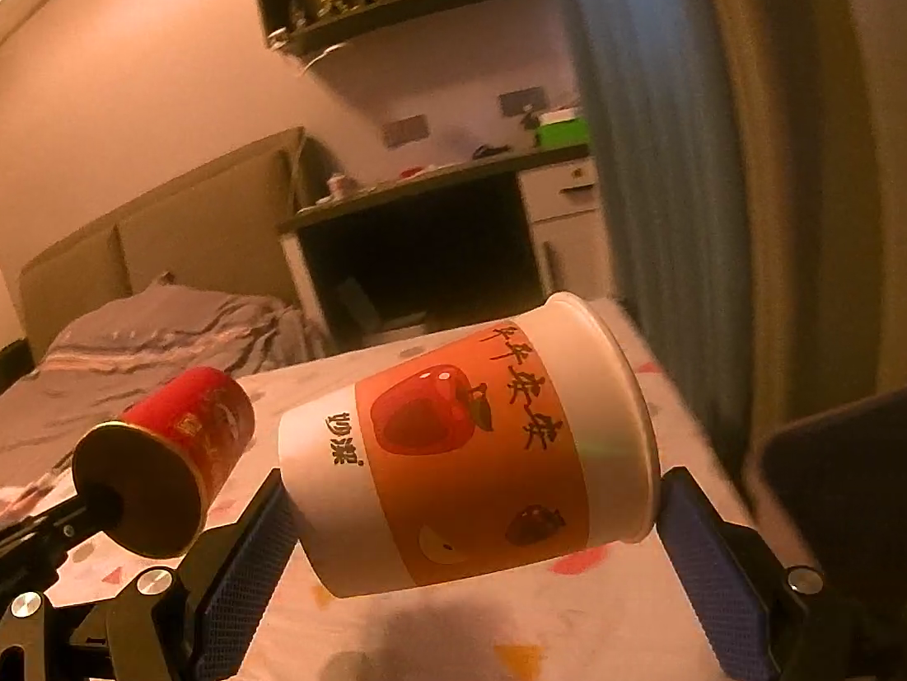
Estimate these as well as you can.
If the photo is flipped horizontally, on which side of the red paper cup @ (172, 449) would the white-and-orange cup @ (502, 449) appear: left or right? Answer: left
Which would a vertical shutter slit moving right-to-left across the frame expose last, the red paper cup @ (172, 449) or the white-and-orange cup @ (502, 449)? Answer: the red paper cup
